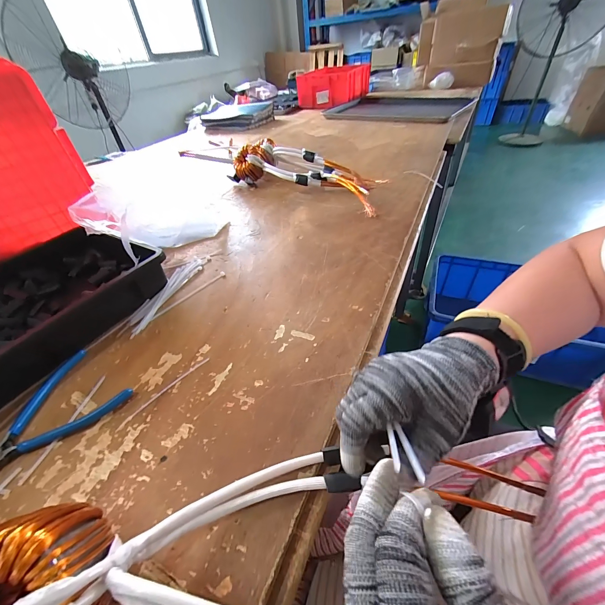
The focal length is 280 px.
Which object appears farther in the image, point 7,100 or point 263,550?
point 7,100

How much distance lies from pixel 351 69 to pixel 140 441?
5.448 feet

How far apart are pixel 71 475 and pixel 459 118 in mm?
1431

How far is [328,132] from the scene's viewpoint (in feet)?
3.479

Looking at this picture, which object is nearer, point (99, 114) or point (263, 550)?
point (263, 550)

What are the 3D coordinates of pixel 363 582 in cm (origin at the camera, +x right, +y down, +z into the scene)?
(2.9, 13.3, 13.1)

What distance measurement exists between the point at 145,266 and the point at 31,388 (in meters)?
0.198

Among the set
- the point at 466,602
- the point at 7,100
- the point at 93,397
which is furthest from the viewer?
the point at 7,100

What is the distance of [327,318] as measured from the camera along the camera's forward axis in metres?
0.375

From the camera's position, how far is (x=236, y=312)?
402 mm

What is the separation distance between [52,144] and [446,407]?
65.3 centimetres

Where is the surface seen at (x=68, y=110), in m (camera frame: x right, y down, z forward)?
(-1.509, -1.242, 1.788)

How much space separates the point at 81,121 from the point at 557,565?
2696 millimetres

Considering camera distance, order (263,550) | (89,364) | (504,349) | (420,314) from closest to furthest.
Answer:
1. (263,550)
2. (504,349)
3. (89,364)
4. (420,314)

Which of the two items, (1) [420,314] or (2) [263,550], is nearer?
(2) [263,550]

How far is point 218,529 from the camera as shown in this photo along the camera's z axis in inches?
8.70

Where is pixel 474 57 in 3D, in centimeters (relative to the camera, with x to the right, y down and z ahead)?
(93.2, -133.0, 150.5)

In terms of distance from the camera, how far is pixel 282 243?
0.527 meters

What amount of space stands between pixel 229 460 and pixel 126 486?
0.306 feet

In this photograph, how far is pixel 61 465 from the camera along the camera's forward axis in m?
0.268

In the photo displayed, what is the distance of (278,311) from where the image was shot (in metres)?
0.395

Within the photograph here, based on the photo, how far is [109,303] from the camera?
1.282ft

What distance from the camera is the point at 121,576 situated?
16.8cm
